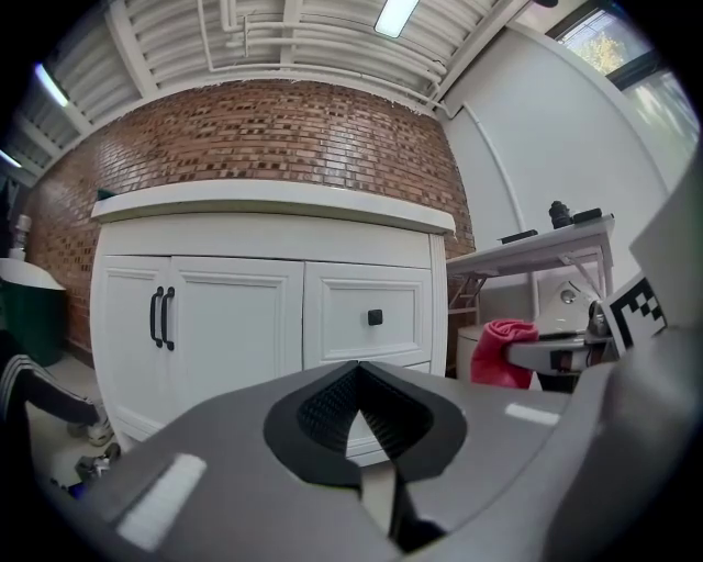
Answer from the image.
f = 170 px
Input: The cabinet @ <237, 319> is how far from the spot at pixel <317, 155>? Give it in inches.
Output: About 39.3 inches.
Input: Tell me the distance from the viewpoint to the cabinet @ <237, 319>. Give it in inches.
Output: About 10.5 inches.
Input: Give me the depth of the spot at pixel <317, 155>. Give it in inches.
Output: About 32.9 inches.
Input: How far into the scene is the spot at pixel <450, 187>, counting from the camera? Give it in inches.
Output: About 44.0 inches.
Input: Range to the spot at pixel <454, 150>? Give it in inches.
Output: About 47.5 inches.
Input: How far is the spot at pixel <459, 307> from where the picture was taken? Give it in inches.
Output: About 35.2 inches.
